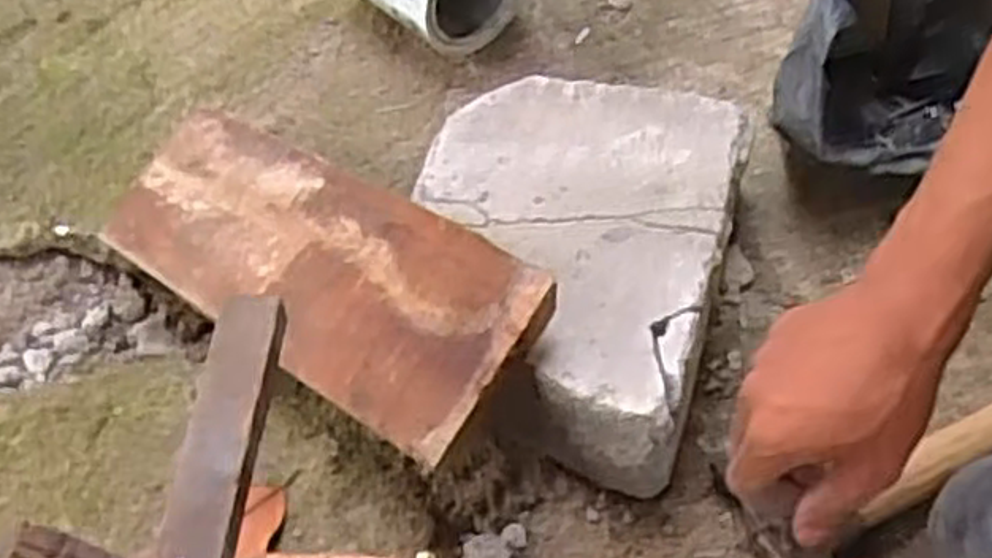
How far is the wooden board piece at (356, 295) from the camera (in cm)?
68.2
